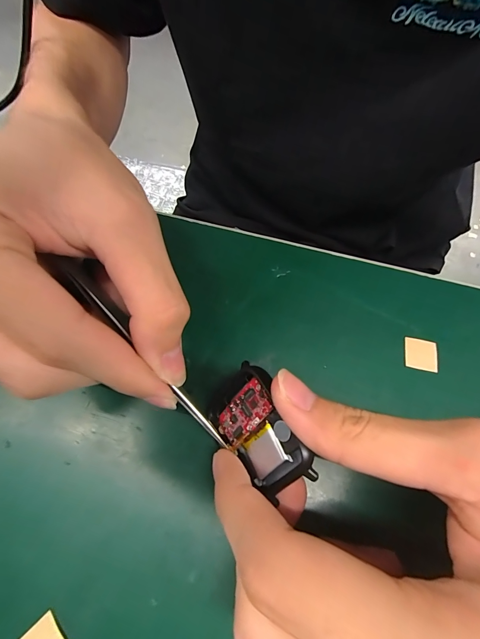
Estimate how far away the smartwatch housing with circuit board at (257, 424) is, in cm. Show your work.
Edge pixels: (241, 365), (316, 480)
True size ≈ 5.4 cm
Size in the image = √((316 - 241)² + (480 - 365)²) = 137 px
Focal length ≈ 310 px
Depth = focal length · true size / size in the image = 310 · 5.4 / 137 = 12.2 cm
